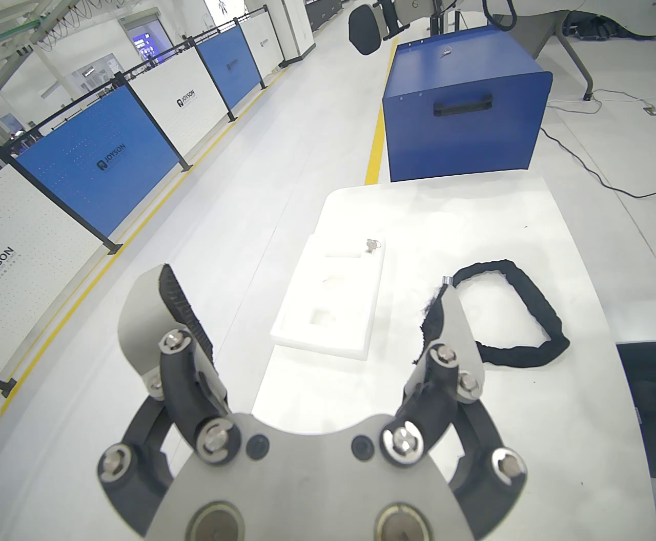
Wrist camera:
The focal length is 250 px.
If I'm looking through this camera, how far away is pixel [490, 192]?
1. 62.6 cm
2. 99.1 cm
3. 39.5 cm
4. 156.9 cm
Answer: 1.
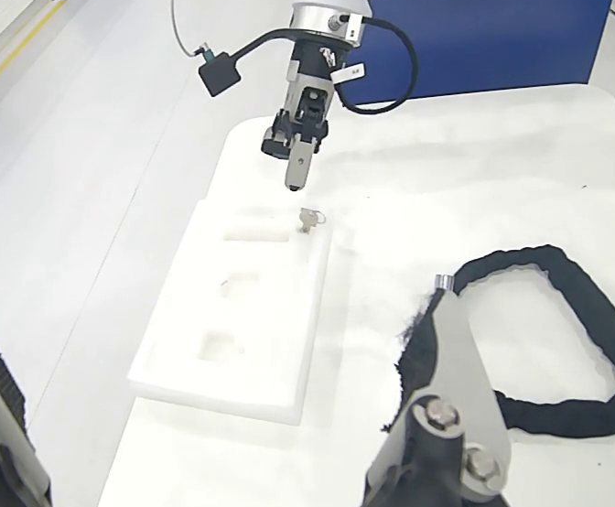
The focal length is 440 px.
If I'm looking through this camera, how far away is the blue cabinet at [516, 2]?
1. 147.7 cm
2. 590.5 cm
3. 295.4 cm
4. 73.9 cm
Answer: 4.
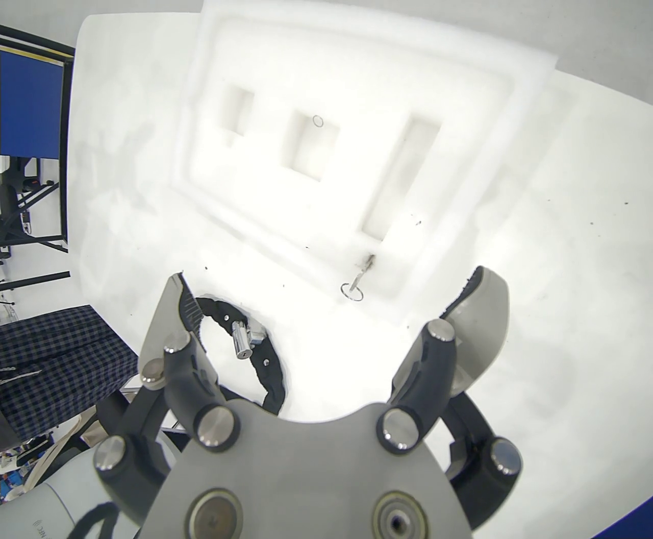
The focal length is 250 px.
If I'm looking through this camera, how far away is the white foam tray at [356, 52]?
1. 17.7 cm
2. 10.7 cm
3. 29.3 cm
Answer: 1.
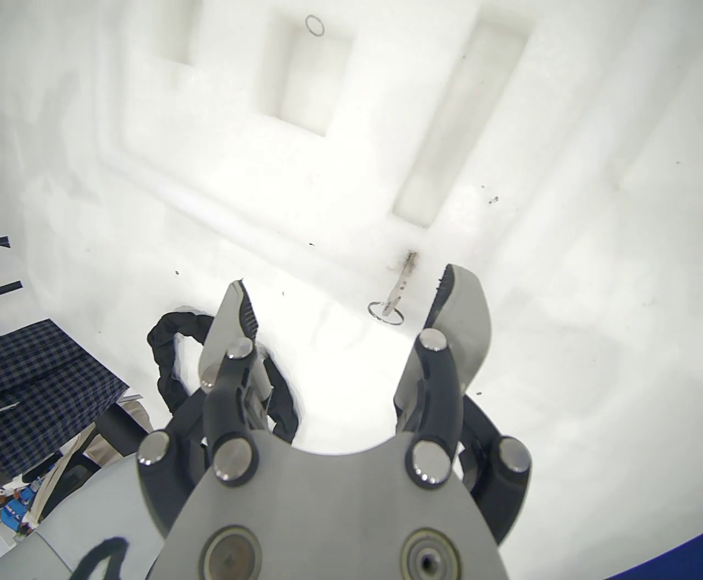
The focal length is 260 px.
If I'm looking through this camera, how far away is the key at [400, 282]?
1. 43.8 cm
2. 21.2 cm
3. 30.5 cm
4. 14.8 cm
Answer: 4.
